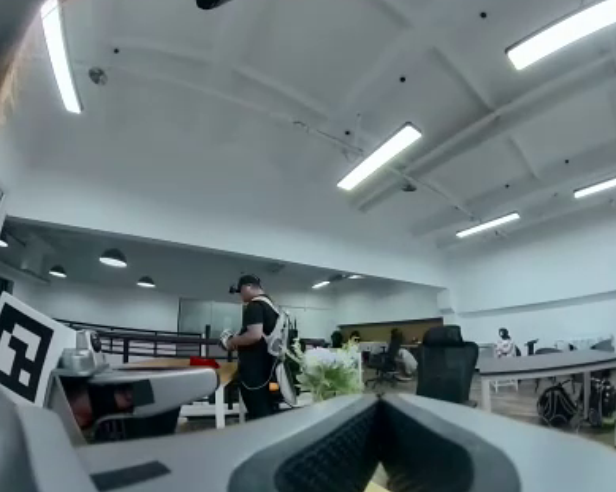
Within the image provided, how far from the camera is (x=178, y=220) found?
3.175 meters

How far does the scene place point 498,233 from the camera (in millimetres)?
3807

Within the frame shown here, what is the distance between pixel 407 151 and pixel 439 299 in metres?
3.724

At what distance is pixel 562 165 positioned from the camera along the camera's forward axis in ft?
7.336

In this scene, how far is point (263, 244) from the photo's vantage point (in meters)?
3.547

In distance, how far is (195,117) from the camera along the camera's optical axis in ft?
9.958

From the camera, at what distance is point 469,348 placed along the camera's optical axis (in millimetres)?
1276

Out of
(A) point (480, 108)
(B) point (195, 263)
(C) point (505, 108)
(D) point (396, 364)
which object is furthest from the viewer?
(B) point (195, 263)

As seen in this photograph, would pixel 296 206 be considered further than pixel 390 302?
No

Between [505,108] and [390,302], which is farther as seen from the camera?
[390,302]

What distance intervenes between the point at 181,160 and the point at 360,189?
2.840 m

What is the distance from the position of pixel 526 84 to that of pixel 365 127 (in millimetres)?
1985

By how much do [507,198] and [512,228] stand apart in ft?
3.105

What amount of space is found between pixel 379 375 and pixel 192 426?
3.614 metres

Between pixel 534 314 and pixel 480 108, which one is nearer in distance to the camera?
pixel 480 108

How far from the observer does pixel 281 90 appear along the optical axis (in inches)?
99.54

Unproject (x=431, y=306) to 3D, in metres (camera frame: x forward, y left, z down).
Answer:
(5.203, -2.995, 1.472)

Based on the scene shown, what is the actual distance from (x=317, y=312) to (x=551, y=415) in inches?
200.71

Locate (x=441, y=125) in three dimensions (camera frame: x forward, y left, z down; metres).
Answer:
(2.584, -1.571, -1.592)

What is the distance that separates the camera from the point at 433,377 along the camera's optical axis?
55.44 inches

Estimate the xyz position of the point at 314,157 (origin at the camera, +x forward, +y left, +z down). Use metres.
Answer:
(3.562, -0.057, -1.315)

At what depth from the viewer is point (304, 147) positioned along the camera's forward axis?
11.203 feet

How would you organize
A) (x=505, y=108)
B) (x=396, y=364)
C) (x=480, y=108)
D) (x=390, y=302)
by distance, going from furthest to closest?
(x=390, y=302)
(x=396, y=364)
(x=480, y=108)
(x=505, y=108)
